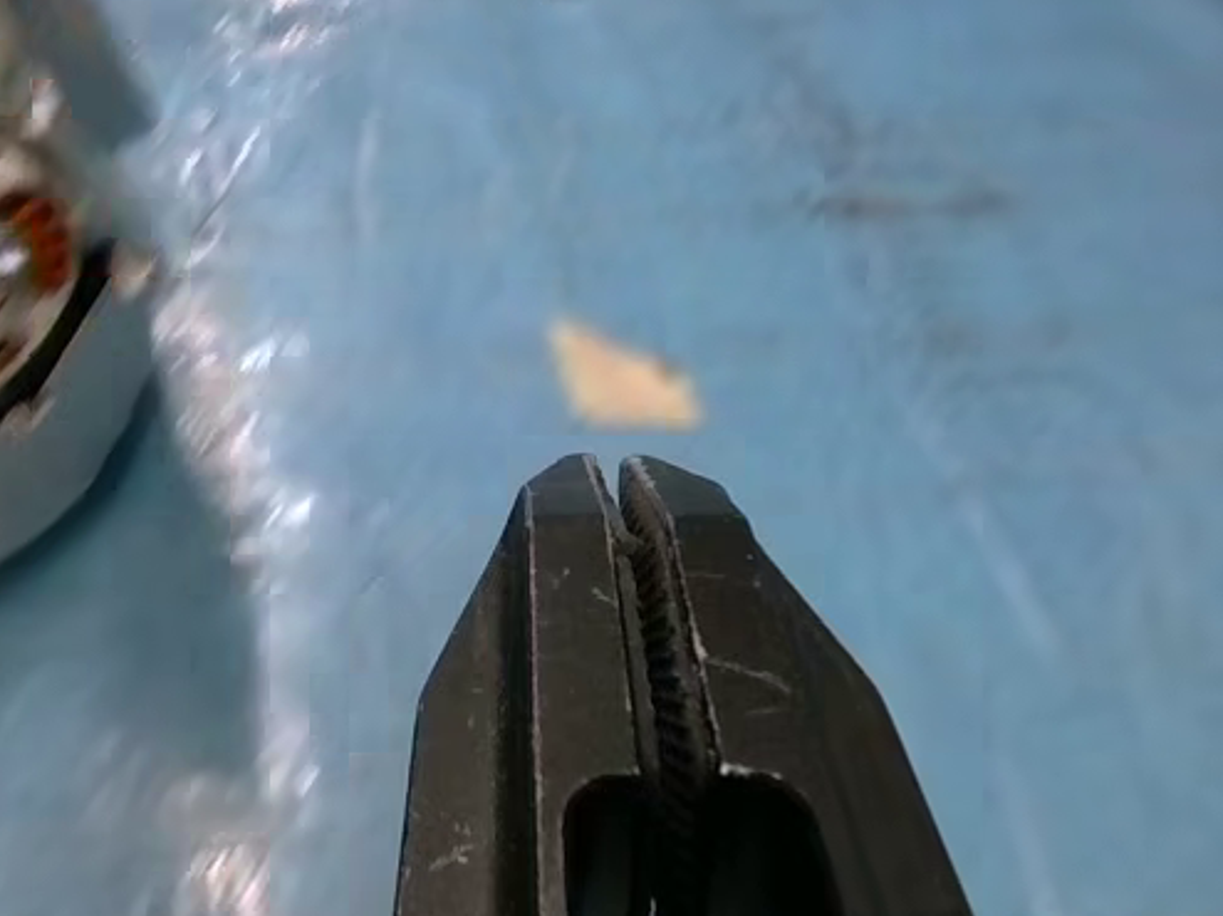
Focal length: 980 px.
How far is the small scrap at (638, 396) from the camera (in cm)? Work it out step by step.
Real size ≈ 3.0 cm
Endpoints: (550, 355), (698, 424)
Size in the image = √((698 - 550)² + (424 - 355)²) = 163 px
Distance = focal length × real size / size in the image = 980 × 3.0 / 163 = 18.0 cm
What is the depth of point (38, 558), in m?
0.15
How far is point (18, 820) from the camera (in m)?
0.12
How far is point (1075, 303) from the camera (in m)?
0.21
